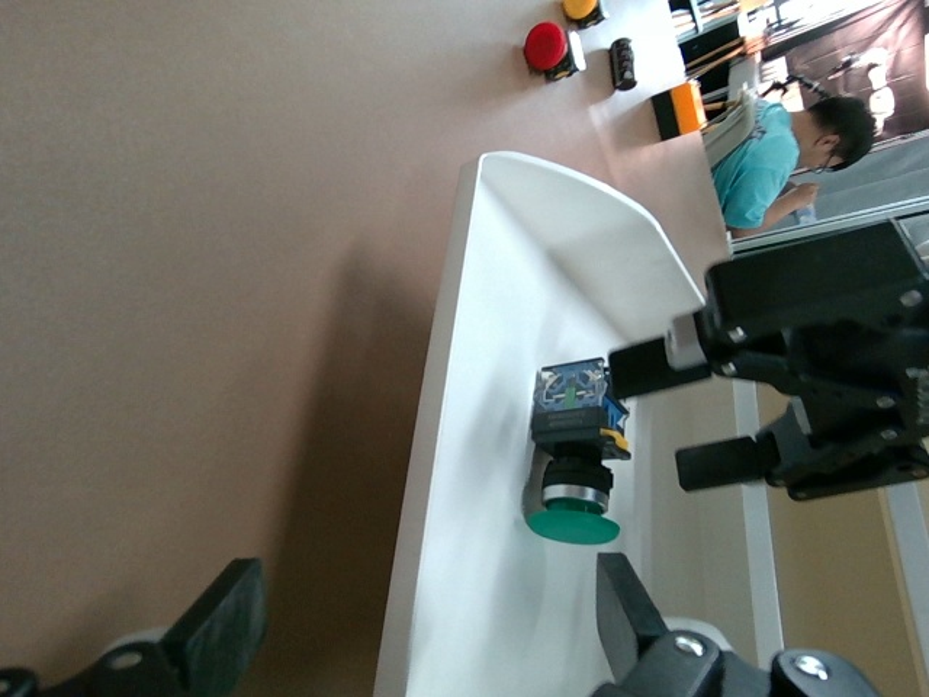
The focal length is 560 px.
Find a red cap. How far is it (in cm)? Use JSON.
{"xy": [546, 42], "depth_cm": 50.4}
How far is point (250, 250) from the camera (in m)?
0.242
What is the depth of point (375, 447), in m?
0.287
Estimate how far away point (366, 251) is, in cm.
30.4
